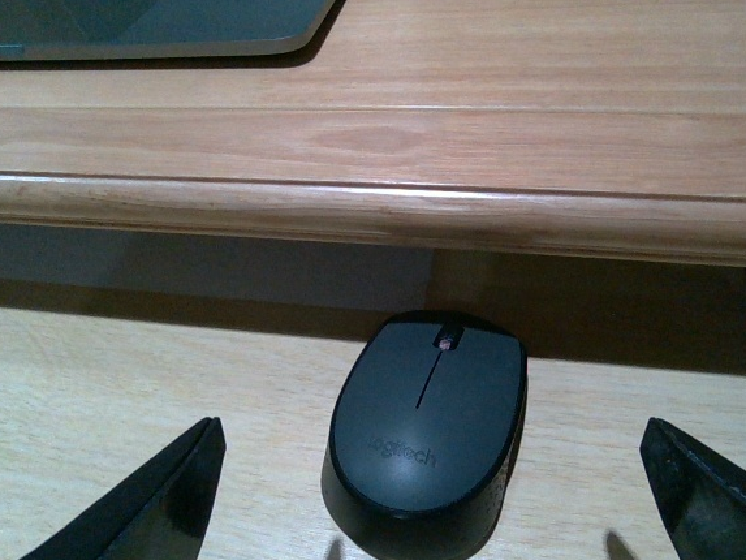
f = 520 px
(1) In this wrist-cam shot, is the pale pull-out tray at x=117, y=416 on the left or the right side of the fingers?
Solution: Left.
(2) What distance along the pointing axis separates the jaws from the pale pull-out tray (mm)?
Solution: About 85 mm.
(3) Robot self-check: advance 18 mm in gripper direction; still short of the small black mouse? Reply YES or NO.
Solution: YES.
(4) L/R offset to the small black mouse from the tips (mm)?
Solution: 8 mm right.
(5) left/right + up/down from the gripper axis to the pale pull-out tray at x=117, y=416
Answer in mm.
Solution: 114 mm left, then 70 mm down.
